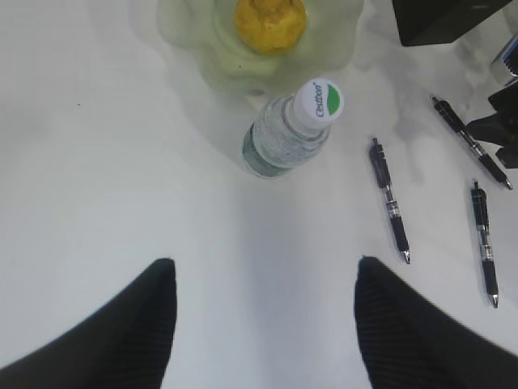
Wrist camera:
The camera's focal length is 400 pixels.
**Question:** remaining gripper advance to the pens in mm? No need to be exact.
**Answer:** 318mm

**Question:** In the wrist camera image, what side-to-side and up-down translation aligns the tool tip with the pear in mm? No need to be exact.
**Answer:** 5mm right, 79mm up

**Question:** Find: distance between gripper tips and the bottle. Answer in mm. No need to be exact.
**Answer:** 189mm

